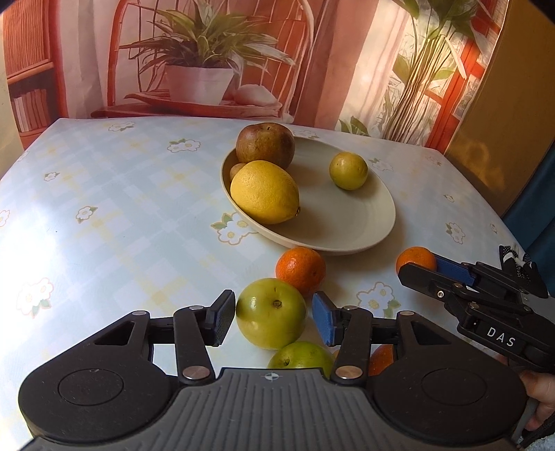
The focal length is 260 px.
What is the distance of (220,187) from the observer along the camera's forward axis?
0.279 m

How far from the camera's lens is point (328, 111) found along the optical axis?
1.809ft

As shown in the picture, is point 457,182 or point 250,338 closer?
point 250,338

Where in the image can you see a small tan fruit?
(236, 170)

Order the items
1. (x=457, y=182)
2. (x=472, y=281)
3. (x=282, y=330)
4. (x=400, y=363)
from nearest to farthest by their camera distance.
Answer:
1. (x=400, y=363)
2. (x=282, y=330)
3. (x=472, y=281)
4. (x=457, y=182)

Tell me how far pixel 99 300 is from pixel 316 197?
0.244 metres

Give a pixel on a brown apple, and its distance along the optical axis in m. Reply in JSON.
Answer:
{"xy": [265, 145], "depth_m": 0.254}

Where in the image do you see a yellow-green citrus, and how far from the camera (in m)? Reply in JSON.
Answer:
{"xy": [349, 170], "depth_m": 0.283}

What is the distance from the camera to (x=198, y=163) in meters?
0.303

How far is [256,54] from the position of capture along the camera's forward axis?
41.7cm

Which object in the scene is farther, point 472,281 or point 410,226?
point 410,226

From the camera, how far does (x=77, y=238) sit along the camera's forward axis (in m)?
0.198

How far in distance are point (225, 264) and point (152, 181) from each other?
138mm

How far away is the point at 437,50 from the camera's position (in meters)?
0.407

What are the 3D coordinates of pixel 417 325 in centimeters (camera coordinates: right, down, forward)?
(5.5, 3.5, 8.3)

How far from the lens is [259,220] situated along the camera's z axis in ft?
0.730

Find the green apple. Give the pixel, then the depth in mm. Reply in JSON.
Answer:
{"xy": [271, 312], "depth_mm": 151}

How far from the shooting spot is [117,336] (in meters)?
0.076

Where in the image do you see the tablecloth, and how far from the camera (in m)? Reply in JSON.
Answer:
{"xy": [104, 207], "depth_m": 0.229}

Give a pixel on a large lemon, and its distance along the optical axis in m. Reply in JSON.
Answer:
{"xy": [265, 190], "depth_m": 0.211}

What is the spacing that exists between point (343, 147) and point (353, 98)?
21.7cm

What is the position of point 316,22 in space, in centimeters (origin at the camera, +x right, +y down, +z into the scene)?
(8.7, -41.2, 37.4)

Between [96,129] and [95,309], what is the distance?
32.6cm
